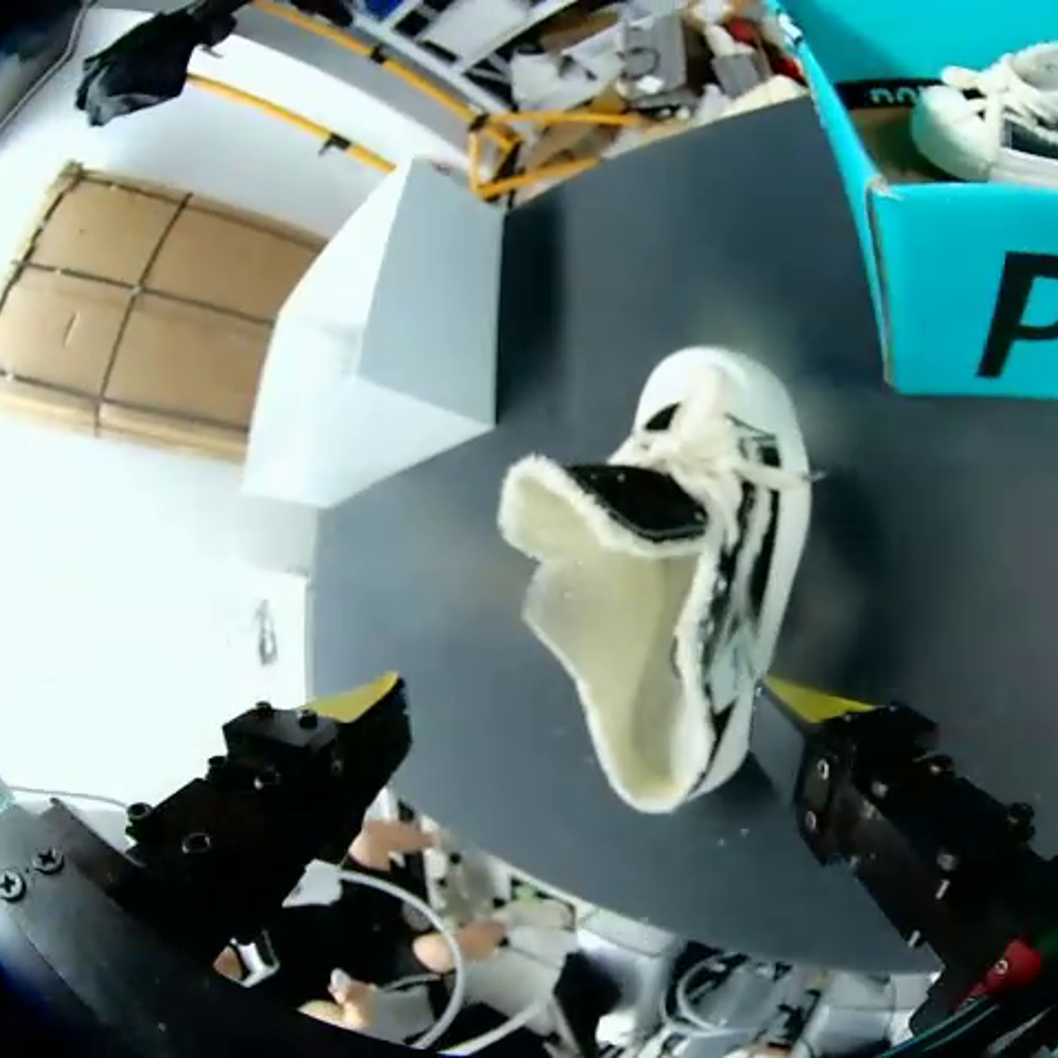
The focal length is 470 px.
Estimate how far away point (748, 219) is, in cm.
28.0
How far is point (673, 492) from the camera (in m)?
0.195
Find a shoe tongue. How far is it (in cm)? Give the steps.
Location: (642, 501)
Opposite edges: (567, 467), (704, 529)
Size in the image = sqrt((704 - 567)^2 + (529 - 467)^2) = 150 px
Actual size ≈ 5.8 cm
Depth = focal length * actual size / size in the image = 470 * 5.8 / 150 = 18.2 cm
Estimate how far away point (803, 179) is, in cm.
25.3
